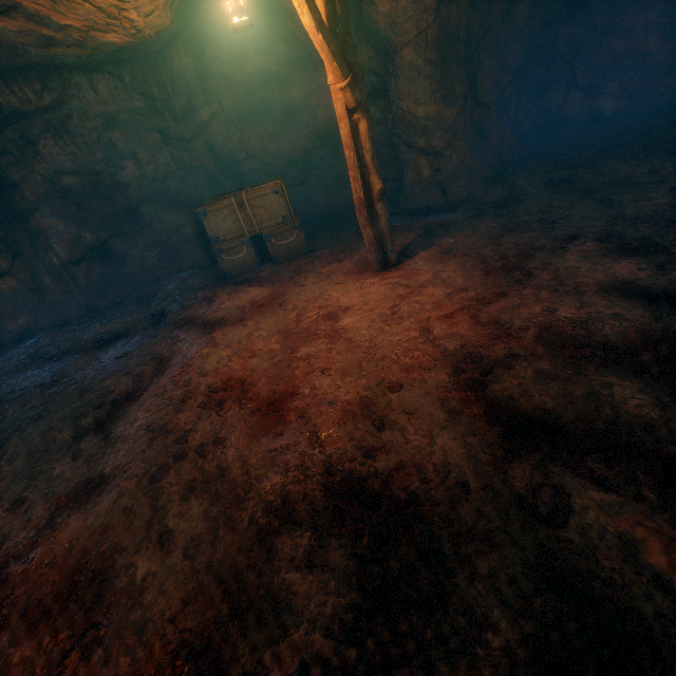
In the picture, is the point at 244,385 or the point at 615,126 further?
the point at 615,126

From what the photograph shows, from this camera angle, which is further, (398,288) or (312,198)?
(312,198)

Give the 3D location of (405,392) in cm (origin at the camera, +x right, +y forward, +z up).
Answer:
(66, 332, -53)

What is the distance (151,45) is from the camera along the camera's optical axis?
25.8ft

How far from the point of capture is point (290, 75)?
9.28 m

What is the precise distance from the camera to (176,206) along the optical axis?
10.6 metres

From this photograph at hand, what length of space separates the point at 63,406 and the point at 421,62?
9475 mm

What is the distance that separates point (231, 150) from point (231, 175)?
98 centimetres

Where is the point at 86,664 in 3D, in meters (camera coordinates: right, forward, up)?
(-1.53, 2.05, -1.98)

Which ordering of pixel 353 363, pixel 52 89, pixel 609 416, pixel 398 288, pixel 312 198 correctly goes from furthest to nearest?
pixel 312 198
pixel 52 89
pixel 398 288
pixel 353 363
pixel 609 416

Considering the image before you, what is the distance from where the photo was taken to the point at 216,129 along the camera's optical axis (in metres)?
10.3

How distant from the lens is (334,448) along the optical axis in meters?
2.99

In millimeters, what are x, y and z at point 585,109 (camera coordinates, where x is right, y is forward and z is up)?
(9378, 12797, 8658)

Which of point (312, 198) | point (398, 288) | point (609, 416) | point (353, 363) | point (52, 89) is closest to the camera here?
point (609, 416)

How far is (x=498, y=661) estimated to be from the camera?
1636 millimetres

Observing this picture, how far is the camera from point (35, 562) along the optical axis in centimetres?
277

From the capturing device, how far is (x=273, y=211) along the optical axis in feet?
26.0

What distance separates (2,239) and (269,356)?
870 cm

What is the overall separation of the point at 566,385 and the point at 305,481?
2.38 meters

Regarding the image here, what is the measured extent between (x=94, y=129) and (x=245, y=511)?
10.9 metres

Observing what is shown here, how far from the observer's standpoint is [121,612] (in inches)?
88.0

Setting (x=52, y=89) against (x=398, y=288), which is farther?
(x=52, y=89)

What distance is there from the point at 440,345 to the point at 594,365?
140cm
